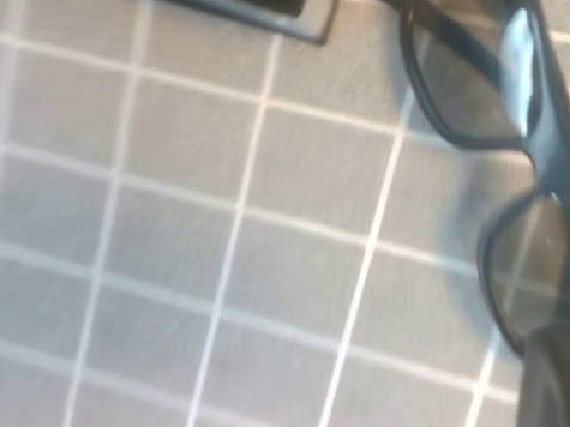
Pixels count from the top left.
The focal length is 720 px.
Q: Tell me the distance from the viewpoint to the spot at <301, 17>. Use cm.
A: About 24.6 cm.
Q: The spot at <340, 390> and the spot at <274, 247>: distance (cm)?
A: It comes to 5.7 cm.
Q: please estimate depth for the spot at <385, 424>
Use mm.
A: That's 255 mm.
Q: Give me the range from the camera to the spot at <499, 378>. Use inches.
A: 9.7 in from the camera.
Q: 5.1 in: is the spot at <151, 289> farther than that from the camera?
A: Yes.
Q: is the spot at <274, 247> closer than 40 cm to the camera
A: Yes.
